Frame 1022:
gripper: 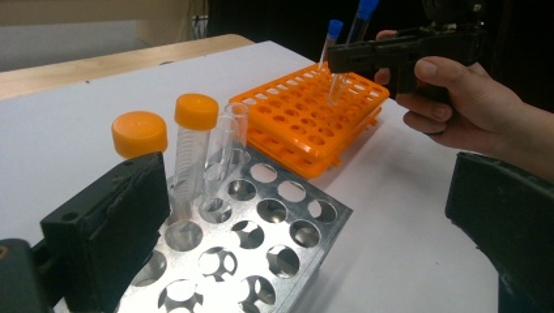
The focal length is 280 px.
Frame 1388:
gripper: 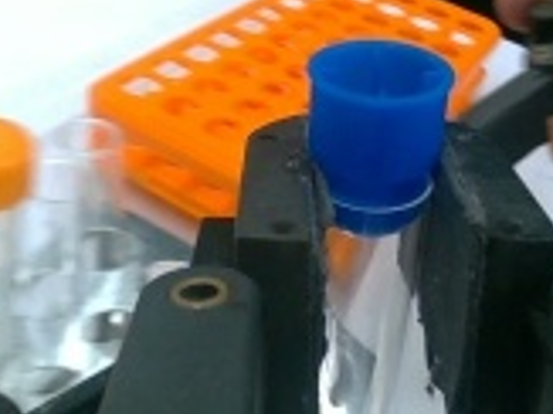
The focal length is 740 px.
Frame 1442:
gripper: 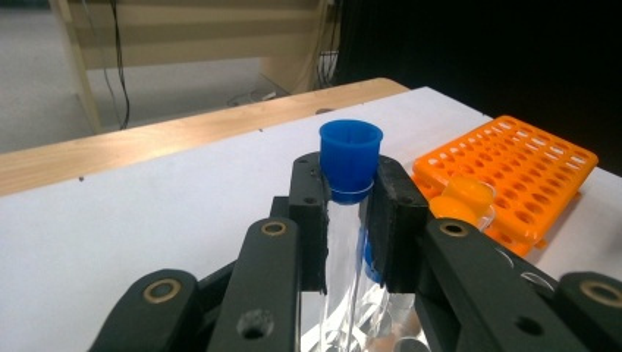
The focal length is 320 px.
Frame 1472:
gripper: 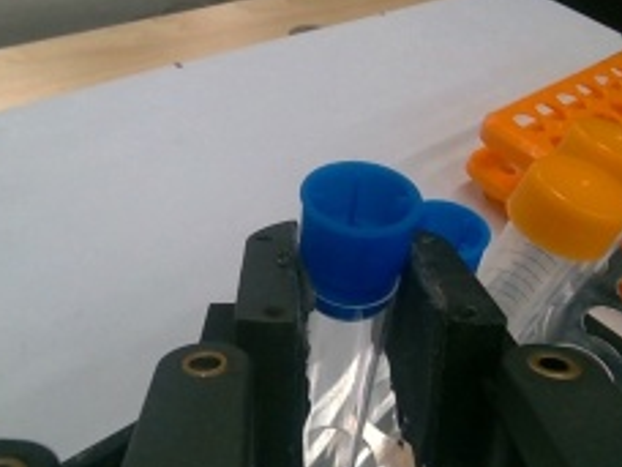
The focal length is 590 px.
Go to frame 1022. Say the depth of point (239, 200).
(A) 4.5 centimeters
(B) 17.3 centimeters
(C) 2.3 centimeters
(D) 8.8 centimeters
(B)
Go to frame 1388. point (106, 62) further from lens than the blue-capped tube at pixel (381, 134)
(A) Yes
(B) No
(A)
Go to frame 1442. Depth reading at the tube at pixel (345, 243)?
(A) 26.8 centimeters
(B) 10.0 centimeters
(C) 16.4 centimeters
(B)
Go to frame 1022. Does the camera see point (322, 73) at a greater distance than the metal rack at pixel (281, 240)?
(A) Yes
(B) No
(A)
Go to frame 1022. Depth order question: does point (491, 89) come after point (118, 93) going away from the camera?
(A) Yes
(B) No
(B)
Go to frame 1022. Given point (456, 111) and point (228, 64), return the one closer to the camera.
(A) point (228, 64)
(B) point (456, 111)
(B)
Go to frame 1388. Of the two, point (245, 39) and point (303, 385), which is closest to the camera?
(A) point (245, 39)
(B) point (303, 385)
(B)
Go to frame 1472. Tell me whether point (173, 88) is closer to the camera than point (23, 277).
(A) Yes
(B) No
(B)
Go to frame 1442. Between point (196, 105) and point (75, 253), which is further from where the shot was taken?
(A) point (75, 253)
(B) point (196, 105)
(B)
